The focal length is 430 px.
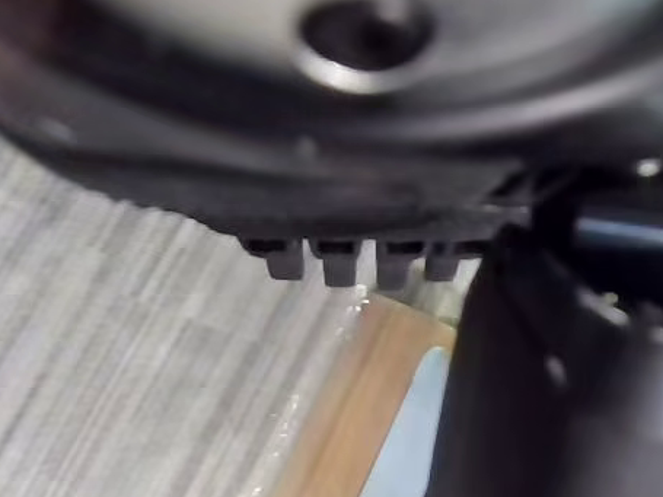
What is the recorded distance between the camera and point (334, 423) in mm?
884

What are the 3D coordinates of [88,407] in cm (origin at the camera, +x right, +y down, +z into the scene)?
(-38.8, 25.8, 72.3)

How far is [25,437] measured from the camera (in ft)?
2.243

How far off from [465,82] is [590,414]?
0.037m

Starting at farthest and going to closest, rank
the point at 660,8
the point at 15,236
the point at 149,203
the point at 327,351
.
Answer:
the point at 327,351 → the point at 15,236 → the point at 149,203 → the point at 660,8

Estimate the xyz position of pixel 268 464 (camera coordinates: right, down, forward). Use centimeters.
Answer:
(-14.2, 49.3, 96.5)

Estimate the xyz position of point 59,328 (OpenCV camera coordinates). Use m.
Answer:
(-0.399, 0.122, 0.681)

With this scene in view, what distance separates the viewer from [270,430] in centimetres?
96.2

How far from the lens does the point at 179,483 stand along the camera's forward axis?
852 mm

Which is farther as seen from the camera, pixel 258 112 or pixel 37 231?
pixel 37 231

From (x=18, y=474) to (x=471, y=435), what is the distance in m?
0.866

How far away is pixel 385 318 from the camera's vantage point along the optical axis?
0.883m

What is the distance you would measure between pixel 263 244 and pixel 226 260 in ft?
2.340

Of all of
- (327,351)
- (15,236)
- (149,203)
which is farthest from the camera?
(327,351)

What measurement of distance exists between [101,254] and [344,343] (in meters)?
0.495

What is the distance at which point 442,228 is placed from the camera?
73 millimetres

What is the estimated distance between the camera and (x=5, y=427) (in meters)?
0.667

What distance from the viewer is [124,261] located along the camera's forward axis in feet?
2.316

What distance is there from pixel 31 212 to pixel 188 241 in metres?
0.206

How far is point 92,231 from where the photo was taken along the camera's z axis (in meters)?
0.676

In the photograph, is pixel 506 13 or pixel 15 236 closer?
pixel 506 13
